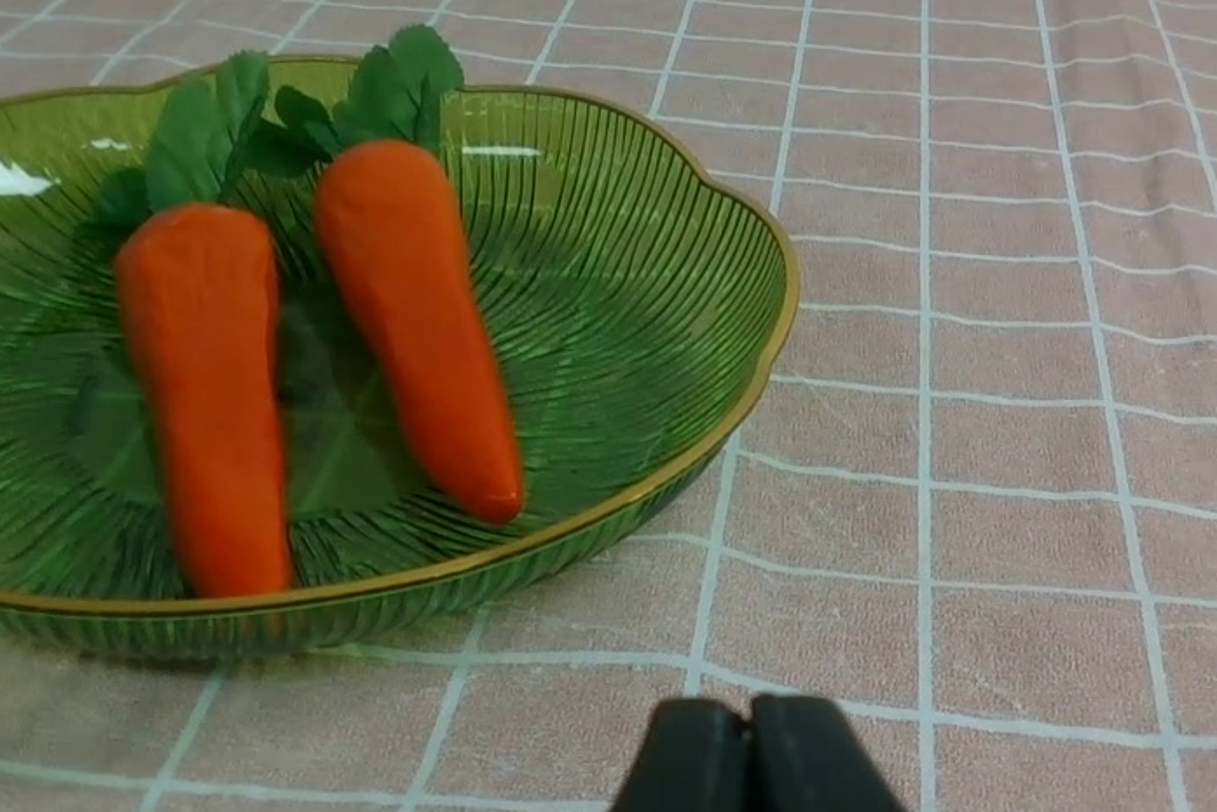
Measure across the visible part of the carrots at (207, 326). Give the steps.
True size ≈ 3.5 cm
Edges: (123, 331), (276, 323)
Size in the image = sqrt((276 - 123)^2 + (331 - 323)^2) = 153 px
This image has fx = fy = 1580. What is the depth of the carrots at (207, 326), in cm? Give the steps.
Depth = focal length * true size / size in the image = 1580 * 3.5 / 153 = 36.1 cm
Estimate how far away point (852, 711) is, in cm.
33.0
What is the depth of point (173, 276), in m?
0.382
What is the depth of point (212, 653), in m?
0.306
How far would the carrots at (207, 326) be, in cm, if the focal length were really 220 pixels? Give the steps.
Depth = focal length * true size / size in the image = 220 * 3.5 / 153 = 5.0 cm
